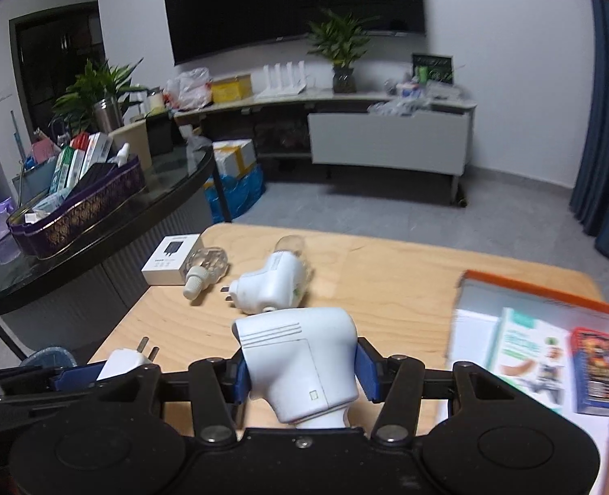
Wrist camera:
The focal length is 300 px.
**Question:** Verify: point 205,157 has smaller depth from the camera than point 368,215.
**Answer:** Yes

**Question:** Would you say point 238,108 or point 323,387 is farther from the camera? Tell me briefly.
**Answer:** The more distant is point 238,108.

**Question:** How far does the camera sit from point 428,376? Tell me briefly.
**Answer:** 8.4 cm from the camera.

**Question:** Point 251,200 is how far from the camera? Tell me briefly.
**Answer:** I'd estimate 135.1 cm.

